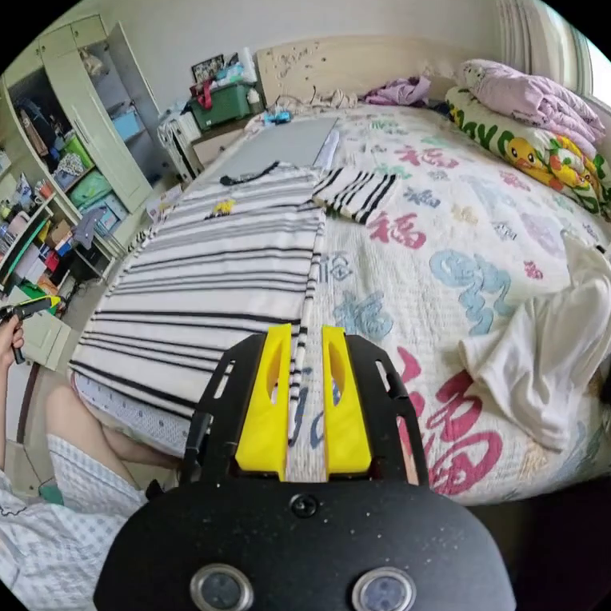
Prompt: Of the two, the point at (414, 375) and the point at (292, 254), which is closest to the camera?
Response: point at (414, 375)

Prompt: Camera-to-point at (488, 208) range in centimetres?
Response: 53

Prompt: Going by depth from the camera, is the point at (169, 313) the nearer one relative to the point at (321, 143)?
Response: yes

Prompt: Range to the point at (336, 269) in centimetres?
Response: 49

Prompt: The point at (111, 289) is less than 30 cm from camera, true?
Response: no

